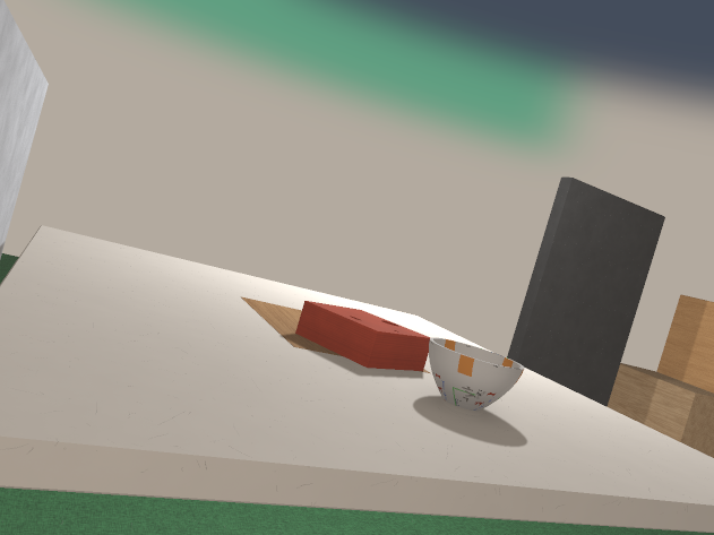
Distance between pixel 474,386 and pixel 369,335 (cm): 17
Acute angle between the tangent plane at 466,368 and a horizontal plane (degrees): 74
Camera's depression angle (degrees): 3
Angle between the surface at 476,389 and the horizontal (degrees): 59
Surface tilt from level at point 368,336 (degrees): 90
